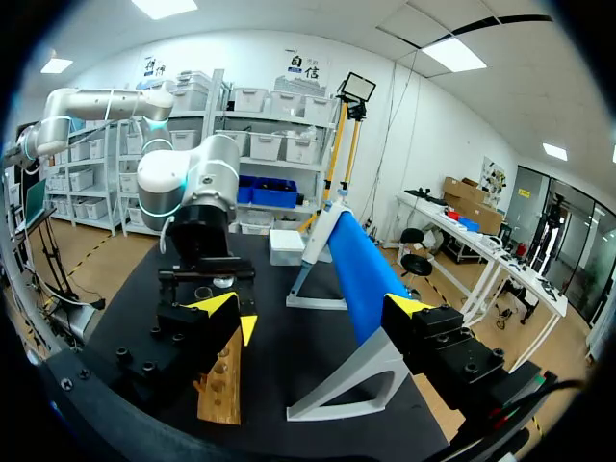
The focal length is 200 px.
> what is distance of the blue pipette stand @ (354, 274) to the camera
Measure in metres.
0.23 metres.
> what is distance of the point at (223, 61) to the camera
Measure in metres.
1.64 metres.
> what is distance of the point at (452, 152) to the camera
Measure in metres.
2.62 metres.
